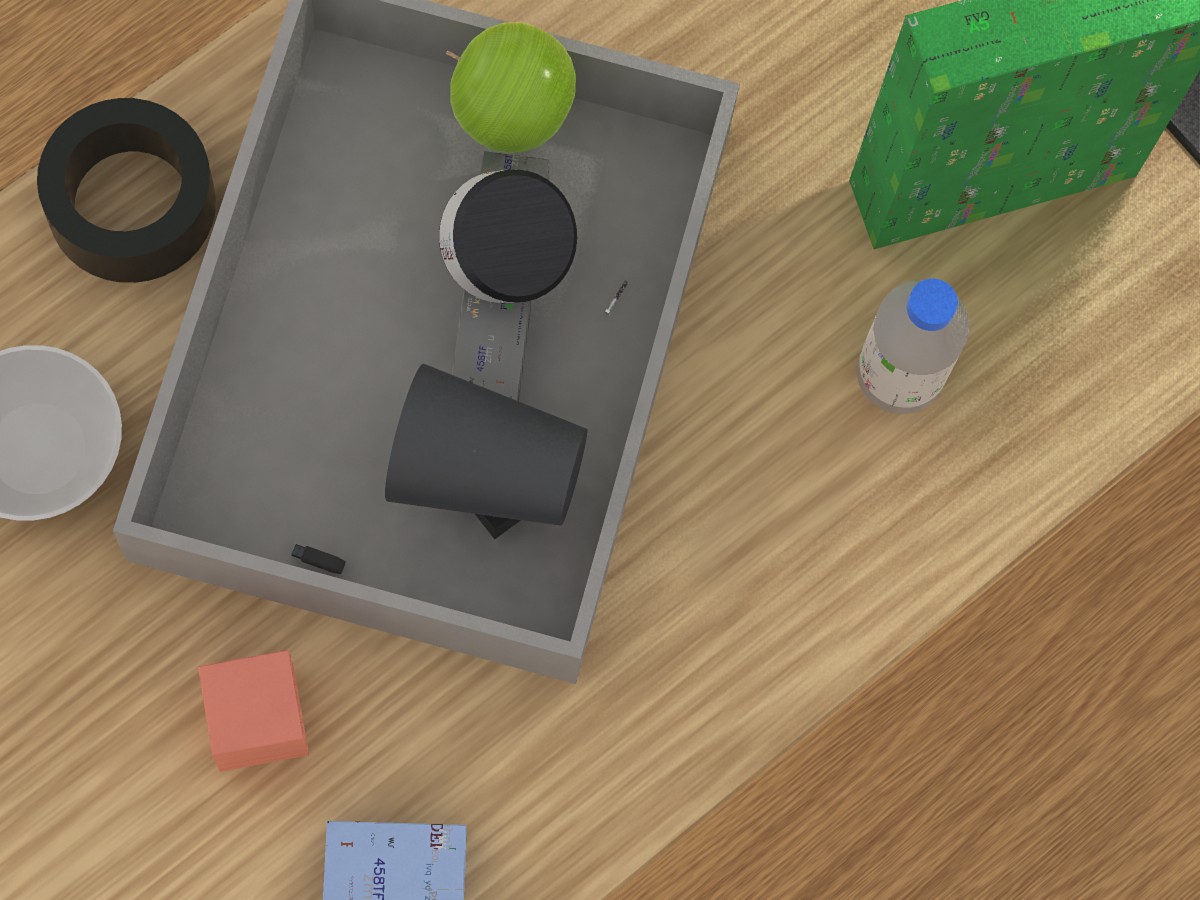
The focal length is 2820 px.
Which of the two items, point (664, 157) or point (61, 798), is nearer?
point (61, 798)

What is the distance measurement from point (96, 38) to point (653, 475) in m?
1.010

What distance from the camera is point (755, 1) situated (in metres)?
1.953

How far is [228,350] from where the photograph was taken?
186.0 centimetres

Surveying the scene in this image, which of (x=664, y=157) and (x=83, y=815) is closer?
(x=83, y=815)

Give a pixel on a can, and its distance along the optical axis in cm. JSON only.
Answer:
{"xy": [508, 236], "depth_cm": 179.7}

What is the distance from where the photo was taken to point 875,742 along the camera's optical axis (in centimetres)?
247.2

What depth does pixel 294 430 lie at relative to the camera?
6.056 feet

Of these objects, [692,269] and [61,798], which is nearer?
[61,798]

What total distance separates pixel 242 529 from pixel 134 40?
3.073 feet

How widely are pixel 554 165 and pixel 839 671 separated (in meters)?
0.393

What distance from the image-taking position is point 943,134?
172.8 cm

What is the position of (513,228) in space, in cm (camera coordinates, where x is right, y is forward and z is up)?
(-5.5, 179.8, 14.1)

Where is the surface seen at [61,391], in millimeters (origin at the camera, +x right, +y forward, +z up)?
(-350, 1837, 38)

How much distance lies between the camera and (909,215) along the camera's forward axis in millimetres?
1857

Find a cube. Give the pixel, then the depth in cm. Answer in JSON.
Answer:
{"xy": [253, 710], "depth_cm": 173.7}

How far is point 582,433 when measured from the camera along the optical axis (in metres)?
1.753

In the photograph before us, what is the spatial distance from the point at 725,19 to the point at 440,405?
1.274ft

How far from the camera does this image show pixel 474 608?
5.962ft
